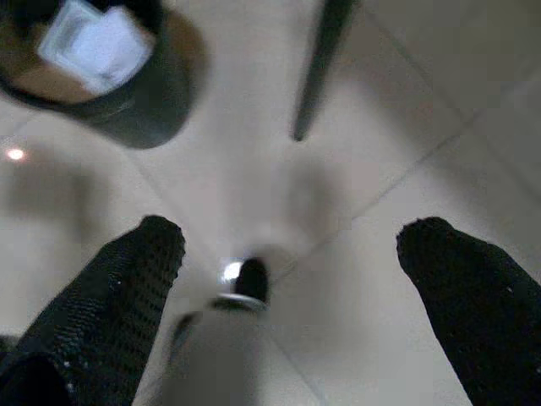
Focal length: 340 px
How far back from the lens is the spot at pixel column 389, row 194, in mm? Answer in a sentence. Looking through the camera, the spot at pixel column 389, row 194 is about 646 mm away.
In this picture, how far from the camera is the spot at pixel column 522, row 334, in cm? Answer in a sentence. From the viewpoint of this photo, the spot at pixel column 522, row 334 is 6.1 cm away.
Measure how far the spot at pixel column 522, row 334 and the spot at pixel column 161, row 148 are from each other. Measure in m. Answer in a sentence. As the crow flies, the spot at pixel column 522, row 334 to the spot at pixel column 161, row 148 is 0.651 m.
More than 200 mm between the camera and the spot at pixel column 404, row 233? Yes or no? No.
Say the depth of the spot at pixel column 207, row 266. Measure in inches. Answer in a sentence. The camera is separated from the spot at pixel column 207, row 266 by 24.9 in.
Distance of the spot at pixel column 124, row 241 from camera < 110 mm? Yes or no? Yes.
